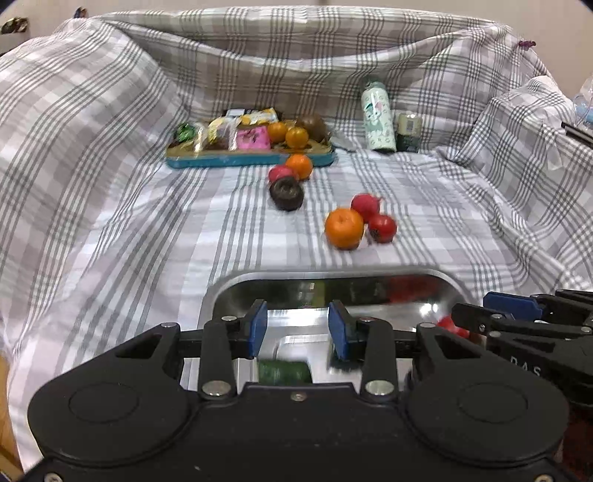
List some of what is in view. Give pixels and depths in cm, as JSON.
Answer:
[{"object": "steel tray", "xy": [237, 293], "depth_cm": 23.4}]

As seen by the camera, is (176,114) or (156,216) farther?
(176,114)

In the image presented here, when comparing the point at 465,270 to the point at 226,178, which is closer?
the point at 465,270

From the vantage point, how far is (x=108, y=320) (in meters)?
0.15

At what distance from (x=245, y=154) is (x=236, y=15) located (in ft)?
1.06

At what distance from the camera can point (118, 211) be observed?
13.33 inches

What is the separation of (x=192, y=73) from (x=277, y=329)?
0.57 m

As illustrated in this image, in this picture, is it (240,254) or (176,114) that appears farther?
(176,114)

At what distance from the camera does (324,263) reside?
276 mm

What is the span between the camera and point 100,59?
13.15 inches

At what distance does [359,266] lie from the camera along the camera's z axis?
25.9 centimetres

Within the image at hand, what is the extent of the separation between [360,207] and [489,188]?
333mm

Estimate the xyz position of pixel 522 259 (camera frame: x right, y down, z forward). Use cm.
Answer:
(28.6, 2.3, 26.7)

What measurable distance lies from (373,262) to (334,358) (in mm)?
111

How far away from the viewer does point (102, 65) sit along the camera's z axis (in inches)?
13.18

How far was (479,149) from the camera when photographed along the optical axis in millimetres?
503

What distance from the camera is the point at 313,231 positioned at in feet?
1.04

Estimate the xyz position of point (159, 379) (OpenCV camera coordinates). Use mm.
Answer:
(-36, 35, 58)
